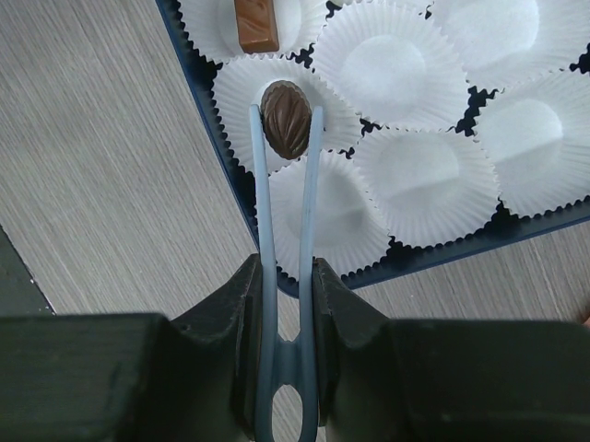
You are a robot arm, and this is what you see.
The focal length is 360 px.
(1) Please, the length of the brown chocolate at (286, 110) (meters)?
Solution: about 0.034 m
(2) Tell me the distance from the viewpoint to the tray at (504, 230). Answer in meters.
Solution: about 0.174 m
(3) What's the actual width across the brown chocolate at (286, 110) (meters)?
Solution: about 0.020 m
